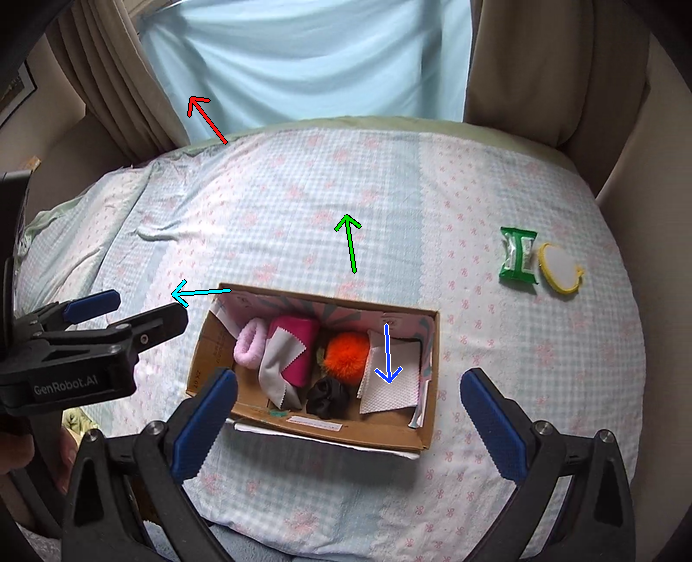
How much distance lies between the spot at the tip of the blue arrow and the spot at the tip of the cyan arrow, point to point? The spot at the tip of the blue arrow and the spot at the tip of the cyan arrow sit about 49 cm from each other.
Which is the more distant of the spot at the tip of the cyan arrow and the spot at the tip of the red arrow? Given the spot at the tip of the cyan arrow and the spot at the tip of the red arrow, the farther one from the lens is the spot at the tip of the red arrow.
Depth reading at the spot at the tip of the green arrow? The spot at the tip of the green arrow lies at roughly 52 cm from the camera.
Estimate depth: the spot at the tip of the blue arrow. Judging by eye, the spot at the tip of the blue arrow is 37 cm from the camera.
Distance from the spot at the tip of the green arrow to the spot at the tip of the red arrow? The distance of the spot at the tip of the red arrow from the spot at the tip of the green arrow is about 109 cm.
